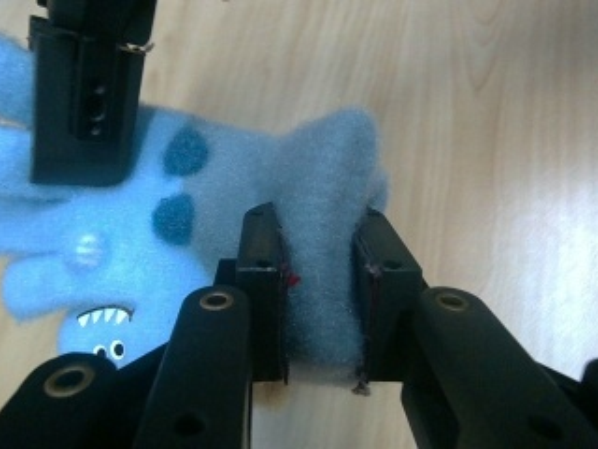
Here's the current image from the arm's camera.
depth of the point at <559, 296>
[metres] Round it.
0.18 metres.
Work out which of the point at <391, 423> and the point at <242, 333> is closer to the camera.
The point at <242, 333>.
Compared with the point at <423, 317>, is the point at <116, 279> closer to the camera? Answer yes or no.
No.
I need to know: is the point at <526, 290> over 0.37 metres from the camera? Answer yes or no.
No.
